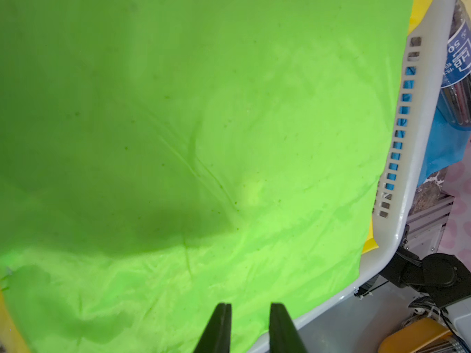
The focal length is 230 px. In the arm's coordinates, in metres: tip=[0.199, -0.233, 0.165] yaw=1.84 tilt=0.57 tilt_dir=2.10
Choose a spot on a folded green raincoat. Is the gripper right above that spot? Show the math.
Folded green raincoat: pixel (177, 121)
Where the gripper would land: (217, 266)
Error right in the picture ≈ -0.015 m
Error up in the picture ≈ 0.071 m
Picture right, in the arm's axes = (cos(yaw), sin(yaw)) = (cos(1.84), sin(1.84)) = (-0.266, 0.964)
Picture up, in the arm's axes = (-sin(yaw), cos(yaw)) = (-0.964, -0.266)
Move = error right * picture right + error up * picture up = -0.015 * (-0.266, 0.964) + 0.071 * (-0.964, -0.266) = (-0.064, -0.033) m
Target = tip + move = (0.199, -0.233) + (-0.064, -0.033) = (0.135, -0.266) m
Distance to move = sqrt((-0.064)^2 + (-0.033)^2) = 0.072 m
Lined up (within 0.02 m)? 0.072 >= 0.02, so no
